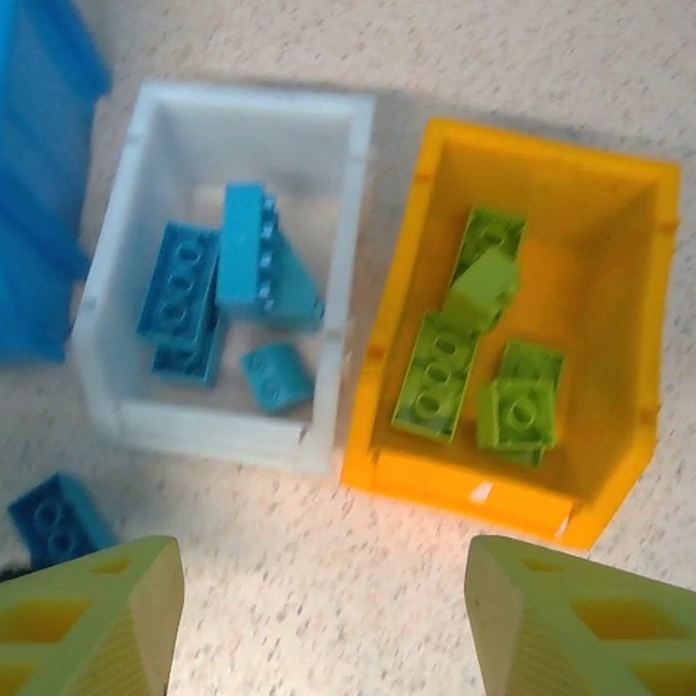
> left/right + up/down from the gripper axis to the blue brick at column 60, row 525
Left by 13 centimetres and down by 13 centimetres
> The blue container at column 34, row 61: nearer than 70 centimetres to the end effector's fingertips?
Yep
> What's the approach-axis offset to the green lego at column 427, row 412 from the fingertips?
18 centimetres
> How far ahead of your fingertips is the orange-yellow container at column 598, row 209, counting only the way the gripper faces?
23 centimetres
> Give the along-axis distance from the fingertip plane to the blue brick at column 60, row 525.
15 centimetres
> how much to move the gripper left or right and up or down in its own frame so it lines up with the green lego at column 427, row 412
Right by 5 centimetres and down by 8 centimetres
